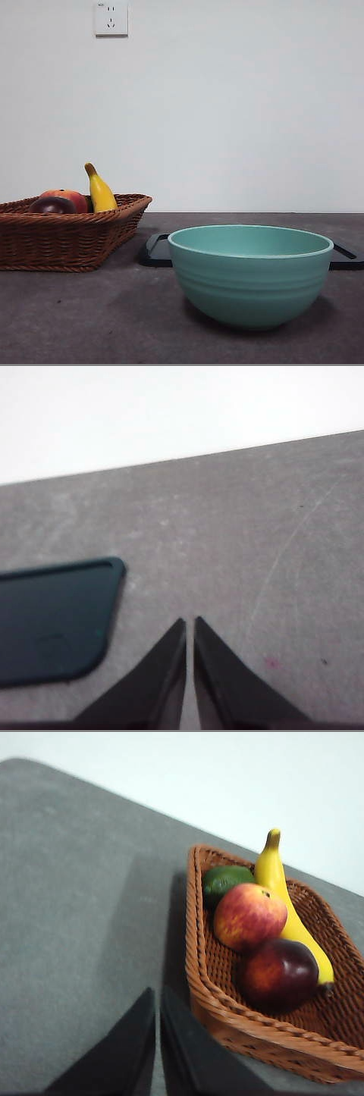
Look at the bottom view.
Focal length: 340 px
Prompt: What translation of the gripper, in its own frame, lands the fingertips on the woven wicker basket at pixel <267, 1039>? Report lengths in millimetres. Roughly is fine. Answer in a sentence.
Response: The three-part move needed to put the fingertips on the woven wicker basket at pixel <267, 1039> is 68 mm to the right, 80 mm down and 73 mm forward.

Prompt: Where does the plum at pixel <279, 974> sit laterally compared with the fingertips? Report lengths in millimetres. Roughly is fine. Answer in a sentence.
Response: Compared with the fingertips, the plum at pixel <279, 974> sits off to the side by 97 mm to the right.

Prompt: Question for the scene: gripper goes 80 mm ahead in its facing direction — is the plum at pixel <279, 974> still beyond it? (yes/no)
Response: Yes.

